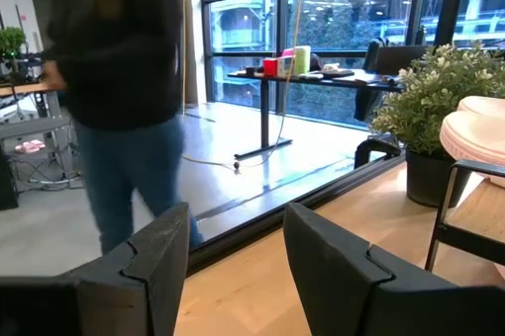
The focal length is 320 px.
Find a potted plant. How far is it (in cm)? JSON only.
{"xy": [7, 39], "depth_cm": 246.0}
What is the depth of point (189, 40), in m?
4.606
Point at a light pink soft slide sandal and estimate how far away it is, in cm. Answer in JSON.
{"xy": [489, 107], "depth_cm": 27.5}
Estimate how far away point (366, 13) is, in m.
3.080
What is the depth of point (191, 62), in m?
4.743
